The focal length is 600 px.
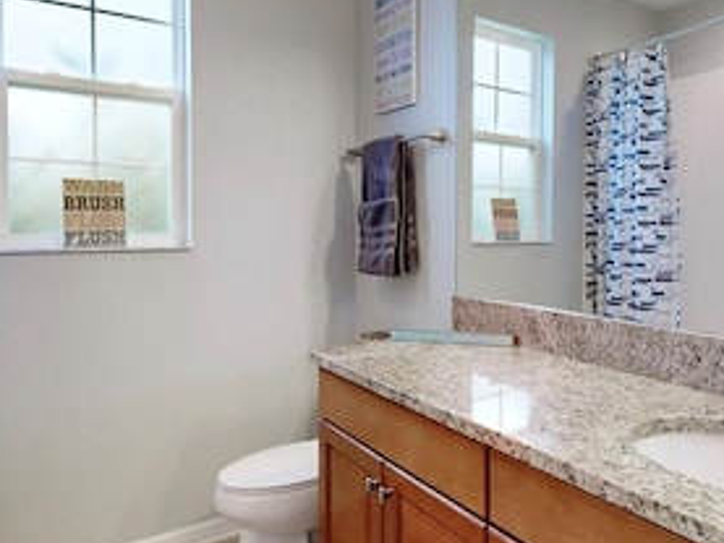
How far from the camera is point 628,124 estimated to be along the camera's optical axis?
1499 mm

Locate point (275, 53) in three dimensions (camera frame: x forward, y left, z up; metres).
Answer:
(2.47, 0.33, 0.90)

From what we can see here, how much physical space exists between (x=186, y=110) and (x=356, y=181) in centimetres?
75

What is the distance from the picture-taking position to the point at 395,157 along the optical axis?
2240 millimetres

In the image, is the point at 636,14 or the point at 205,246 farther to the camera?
the point at 205,246

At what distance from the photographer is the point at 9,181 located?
2165mm

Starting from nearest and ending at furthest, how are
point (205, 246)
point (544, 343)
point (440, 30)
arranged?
point (544, 343)
point (440, 30)
point (205, 246)

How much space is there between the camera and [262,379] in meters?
2.57

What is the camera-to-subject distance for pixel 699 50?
1.27 m

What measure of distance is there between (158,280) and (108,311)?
19 cm

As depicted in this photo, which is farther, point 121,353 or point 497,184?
point 121,353

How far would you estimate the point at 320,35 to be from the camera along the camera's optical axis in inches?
100

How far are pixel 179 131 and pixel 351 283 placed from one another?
94 centimetres

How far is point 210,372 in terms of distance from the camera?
247cm

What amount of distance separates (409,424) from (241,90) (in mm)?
1615

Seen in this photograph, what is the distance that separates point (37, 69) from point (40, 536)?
1586 millimetres

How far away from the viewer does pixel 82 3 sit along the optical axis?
2.25m

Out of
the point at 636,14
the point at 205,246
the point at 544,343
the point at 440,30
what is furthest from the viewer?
the point at 205,246

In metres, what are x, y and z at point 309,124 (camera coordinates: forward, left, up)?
(2.56, 0.20, 0.64)

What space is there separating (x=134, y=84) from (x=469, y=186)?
1.31 meters

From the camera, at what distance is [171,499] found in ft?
7.99

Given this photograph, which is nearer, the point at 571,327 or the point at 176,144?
the point at 571,327

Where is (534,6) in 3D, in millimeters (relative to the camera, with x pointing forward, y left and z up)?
(1706, -526, 803)
